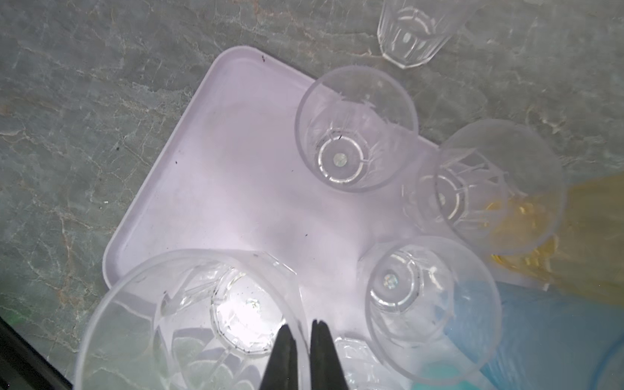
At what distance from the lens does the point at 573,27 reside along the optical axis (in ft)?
0.924

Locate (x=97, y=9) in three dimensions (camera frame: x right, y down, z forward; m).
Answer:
(-0.251, -0.204, 0.281)

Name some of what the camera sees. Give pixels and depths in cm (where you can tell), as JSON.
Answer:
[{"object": "lilac tray", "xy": [223, 186], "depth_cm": 25.8}, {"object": "clear glass", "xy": [191, 330]}, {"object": "lone glass", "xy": [413, 20]}, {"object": "blue glass", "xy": [573, 339]}, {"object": "amber glass", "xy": [611, 241]}]

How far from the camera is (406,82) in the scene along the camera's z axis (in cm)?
27.4

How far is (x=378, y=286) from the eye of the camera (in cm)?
24.9

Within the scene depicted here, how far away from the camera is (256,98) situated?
267mm

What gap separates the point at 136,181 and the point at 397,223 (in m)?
0.276

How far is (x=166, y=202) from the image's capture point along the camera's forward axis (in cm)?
25.6

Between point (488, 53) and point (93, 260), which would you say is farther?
point (488, 53)

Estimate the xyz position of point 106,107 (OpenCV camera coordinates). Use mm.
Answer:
(-228, -91, 269)

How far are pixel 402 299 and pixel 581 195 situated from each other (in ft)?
0.494

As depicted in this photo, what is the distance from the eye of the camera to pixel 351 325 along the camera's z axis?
9.66 inches

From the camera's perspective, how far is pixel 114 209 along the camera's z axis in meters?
0.257

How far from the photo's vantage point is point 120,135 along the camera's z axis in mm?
266

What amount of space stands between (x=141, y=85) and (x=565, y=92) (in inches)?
17.94

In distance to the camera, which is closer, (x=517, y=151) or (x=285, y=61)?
(x=517, y=151)

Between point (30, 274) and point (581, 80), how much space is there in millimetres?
607
